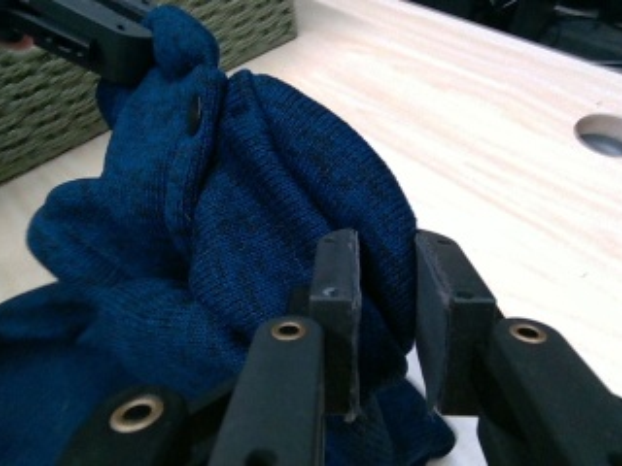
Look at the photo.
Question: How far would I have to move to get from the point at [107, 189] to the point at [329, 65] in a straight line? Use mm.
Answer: 310 mm

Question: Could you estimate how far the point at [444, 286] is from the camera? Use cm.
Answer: 7.5 cm

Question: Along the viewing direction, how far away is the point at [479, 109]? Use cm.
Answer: 32.1 cm

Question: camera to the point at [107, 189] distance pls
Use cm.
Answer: 11.9 cm

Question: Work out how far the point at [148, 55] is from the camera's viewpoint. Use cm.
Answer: 15.8 cm

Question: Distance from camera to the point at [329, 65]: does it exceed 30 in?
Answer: No

